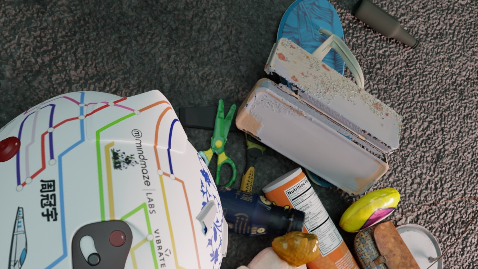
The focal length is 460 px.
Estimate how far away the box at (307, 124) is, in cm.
63.6
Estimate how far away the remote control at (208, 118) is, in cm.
64.7
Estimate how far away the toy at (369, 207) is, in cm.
65.9
